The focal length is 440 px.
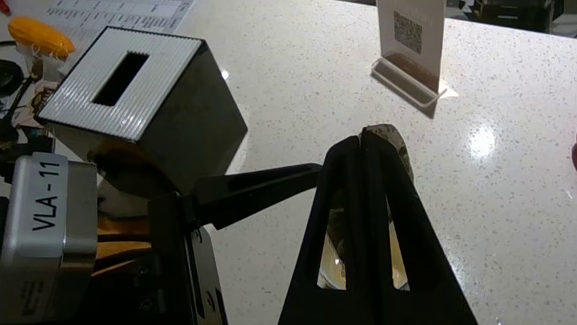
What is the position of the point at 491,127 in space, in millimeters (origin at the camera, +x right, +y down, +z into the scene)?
(238, -41, 498)

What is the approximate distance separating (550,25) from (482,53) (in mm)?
939

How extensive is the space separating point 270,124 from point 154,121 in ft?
0.62

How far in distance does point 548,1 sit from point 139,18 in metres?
1.07

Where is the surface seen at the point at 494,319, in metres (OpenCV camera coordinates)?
(0.192, 0.146, 0.391)

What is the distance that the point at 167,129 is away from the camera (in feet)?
1.44

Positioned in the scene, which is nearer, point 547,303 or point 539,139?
point 547,303

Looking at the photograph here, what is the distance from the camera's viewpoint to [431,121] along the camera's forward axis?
20.56 inches

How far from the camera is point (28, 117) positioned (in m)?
0.69

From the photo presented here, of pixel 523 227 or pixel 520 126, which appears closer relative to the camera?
pixel 523 227

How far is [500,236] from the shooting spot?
42.9cm

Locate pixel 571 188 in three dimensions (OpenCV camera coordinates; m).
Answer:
(0.297, 0.028, 0.436)

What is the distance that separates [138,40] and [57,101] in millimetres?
103

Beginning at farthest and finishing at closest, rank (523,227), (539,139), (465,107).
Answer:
(465,107) → (539,139) → (523,227)

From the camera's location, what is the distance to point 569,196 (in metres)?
0.43

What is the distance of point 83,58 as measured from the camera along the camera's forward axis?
1.612 feet

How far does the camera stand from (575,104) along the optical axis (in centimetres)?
48.6

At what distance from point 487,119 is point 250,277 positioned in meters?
0.33

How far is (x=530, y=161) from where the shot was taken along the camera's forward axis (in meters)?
0.46

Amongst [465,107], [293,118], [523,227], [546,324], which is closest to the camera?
[546,324]

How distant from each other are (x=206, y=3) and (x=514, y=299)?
0.64m

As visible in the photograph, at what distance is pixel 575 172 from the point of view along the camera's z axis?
0.44 metres

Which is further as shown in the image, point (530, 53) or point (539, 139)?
point (530, 53)
